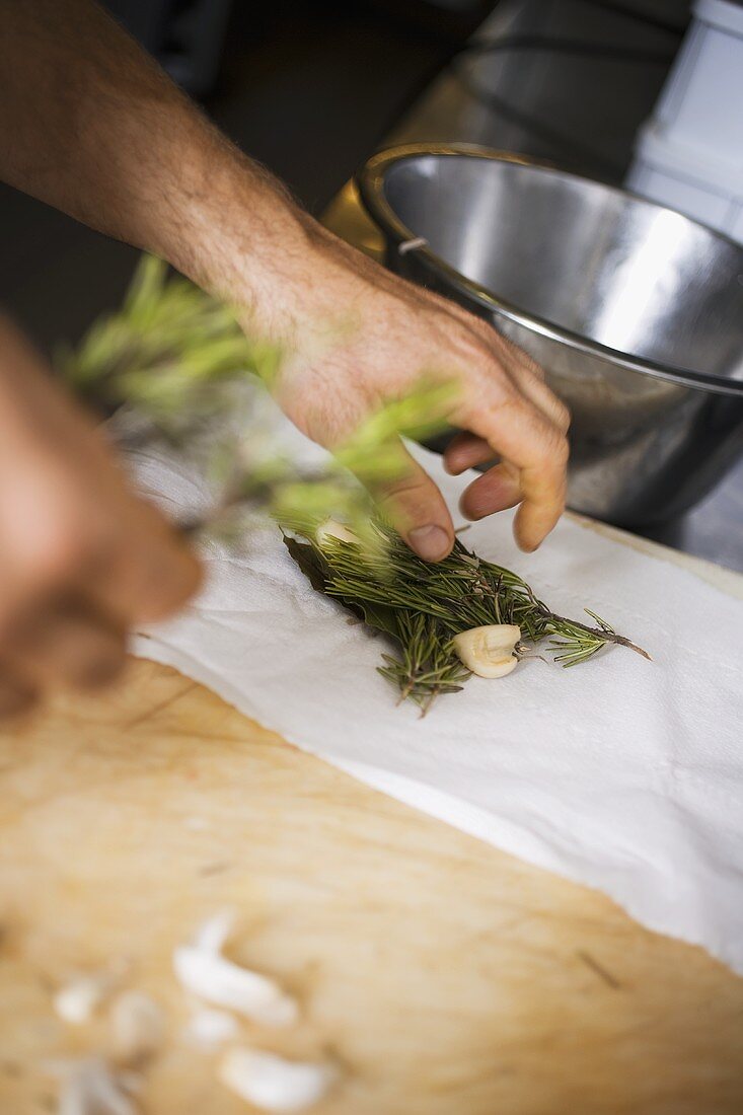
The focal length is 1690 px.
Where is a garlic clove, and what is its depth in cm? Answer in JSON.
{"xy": [230, 978], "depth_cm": 37.8}
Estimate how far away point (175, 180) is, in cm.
51.2
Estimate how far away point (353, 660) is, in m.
0.476
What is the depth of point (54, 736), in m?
0.422
